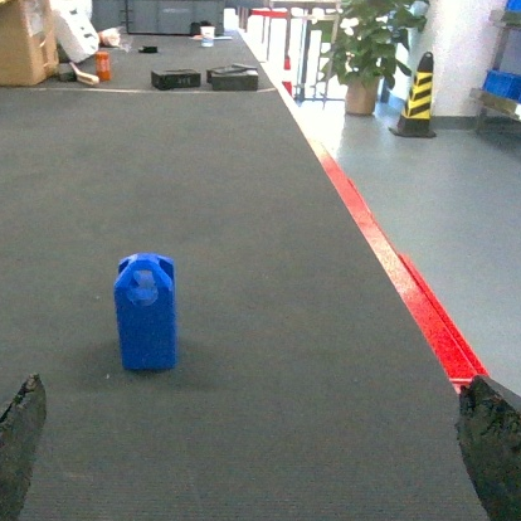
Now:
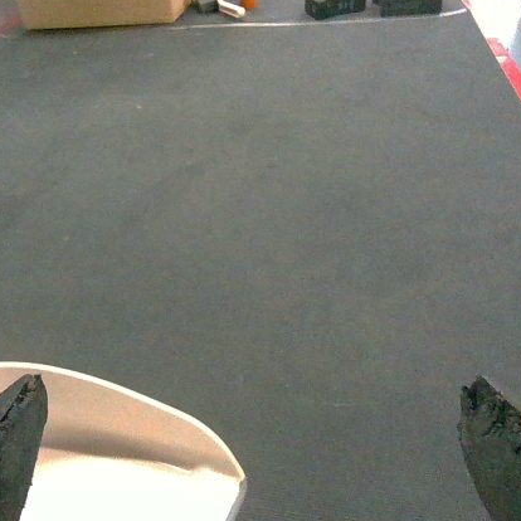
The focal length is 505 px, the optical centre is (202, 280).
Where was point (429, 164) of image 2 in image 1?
[234, 172]
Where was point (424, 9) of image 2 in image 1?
[245, 87]
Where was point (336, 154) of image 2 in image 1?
[162, 166]
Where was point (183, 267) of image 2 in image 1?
[17, 232]
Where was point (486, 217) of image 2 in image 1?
[271, 200]
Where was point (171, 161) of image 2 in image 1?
[17, 170]
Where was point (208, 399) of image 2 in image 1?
[26, 307]
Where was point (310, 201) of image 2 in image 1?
[135, 193]
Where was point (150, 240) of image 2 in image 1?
out of view
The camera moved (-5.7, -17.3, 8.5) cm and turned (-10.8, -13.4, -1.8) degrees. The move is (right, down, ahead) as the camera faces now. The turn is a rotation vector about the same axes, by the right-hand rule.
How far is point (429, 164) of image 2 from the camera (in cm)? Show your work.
In image 1: (234, 172)
Lens distortion: small
With the camera's turn undone = (234, 172) rotated by (10.8, 13.4, 1.8) degrees = (368, 62)
Parallax in y = 62 − 164 = -102 px
Pixels from centre = 62 − 280 = -218 px
Depth = (focal length × move down − pixels from centre × move ahead) ÷ parallax = (505 × (-17.3) − (-218) × 8.5) ÷ (-102) = (-8736.5 − (-1853)) ÷ (-102) = -6883.5 ÷ (-102) = 67.5 cm
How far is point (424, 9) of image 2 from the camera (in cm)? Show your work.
In image 1: (245, 87)
Lens distortion: small
With the camera's turn undone = (245, 87) rotated by (10.8, 13.4, 1.8) degrees = (389, -43)
Parallax in y = -43 − 9 = -52 px
Pixels from centre = -43 − 280 = -323 px
Depth = (focal length × move down − pixels from centre × move ahead) ÷ parallax = (505 × (-17.3) − (-323) × 8.5) ÷ (-52) = (-8736.5 − (-2745.5)) ÷ (-52) = -5991 ÷ (-52) = 115.2 cm
